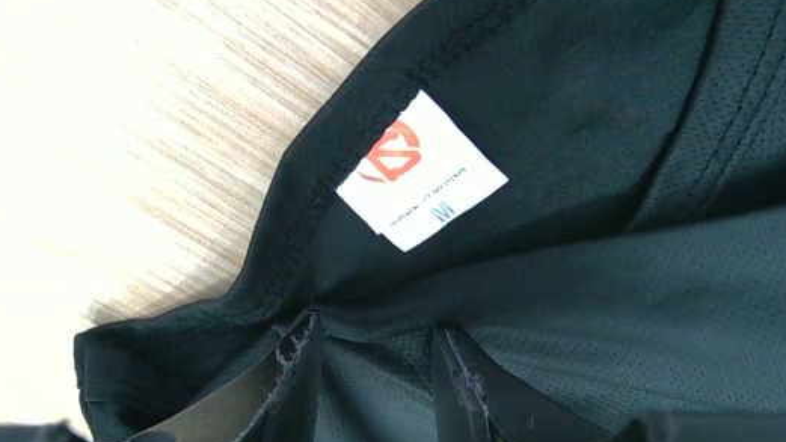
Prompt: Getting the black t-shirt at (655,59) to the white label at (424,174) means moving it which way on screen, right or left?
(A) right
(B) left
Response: (B) left

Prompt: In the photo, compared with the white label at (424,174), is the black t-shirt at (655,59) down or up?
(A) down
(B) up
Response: (B) up

